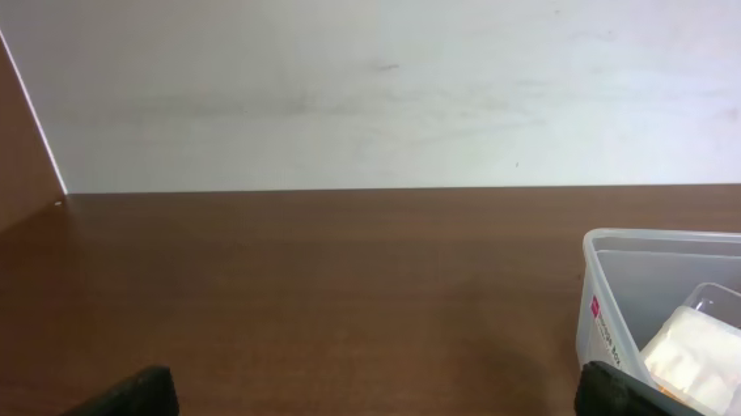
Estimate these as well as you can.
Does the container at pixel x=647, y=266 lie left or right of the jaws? Easy: right.
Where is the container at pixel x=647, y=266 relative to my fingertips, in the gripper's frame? Move the gripper 18.8 centimetres to the right, 7.7 centimetres down and 18.7 centimetres forward.
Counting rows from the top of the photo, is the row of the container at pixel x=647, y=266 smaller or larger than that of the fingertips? The row number is smaller for the container at pixel x=647, y=266.
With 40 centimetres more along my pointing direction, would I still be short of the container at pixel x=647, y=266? Nope
